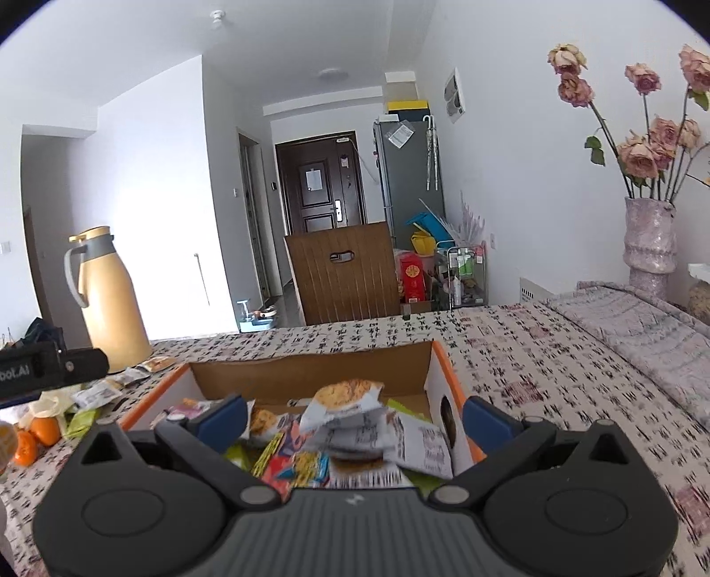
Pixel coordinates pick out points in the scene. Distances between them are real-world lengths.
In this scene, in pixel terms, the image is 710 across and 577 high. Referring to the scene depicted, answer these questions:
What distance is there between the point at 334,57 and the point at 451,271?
8.734 ft

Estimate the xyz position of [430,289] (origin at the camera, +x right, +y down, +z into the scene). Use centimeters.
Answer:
(46.2, -19.5, 202.2)

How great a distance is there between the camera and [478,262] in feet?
6.544

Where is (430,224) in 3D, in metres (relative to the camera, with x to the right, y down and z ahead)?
(0.613, -0.794, 2.594)

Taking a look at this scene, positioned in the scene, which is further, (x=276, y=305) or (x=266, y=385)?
(x=276, y=305)

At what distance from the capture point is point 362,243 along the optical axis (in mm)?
1228

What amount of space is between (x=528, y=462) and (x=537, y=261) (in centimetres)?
146.8

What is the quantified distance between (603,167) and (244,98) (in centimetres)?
391.6

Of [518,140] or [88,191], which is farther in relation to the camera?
[88,191]

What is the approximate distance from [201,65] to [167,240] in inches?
66.21

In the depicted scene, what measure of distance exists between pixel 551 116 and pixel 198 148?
8.650ft

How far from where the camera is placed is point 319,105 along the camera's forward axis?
3879mm

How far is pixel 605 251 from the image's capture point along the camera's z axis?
2.601 feet

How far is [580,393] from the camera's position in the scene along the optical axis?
0.333 meters

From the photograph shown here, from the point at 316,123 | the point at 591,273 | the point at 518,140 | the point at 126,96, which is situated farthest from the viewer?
the point at 316,123

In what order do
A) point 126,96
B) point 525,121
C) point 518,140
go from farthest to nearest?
point 126,96
point 518,140
point 525,121

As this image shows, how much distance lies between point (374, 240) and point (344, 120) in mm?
3899

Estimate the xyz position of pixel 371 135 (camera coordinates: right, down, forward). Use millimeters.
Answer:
(224, -2669, 4227)

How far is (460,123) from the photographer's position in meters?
1.928

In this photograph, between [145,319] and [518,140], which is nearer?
[518,140]

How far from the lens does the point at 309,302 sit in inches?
47.09

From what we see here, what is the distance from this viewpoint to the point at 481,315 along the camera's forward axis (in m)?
0.636

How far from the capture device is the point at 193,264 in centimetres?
265.7
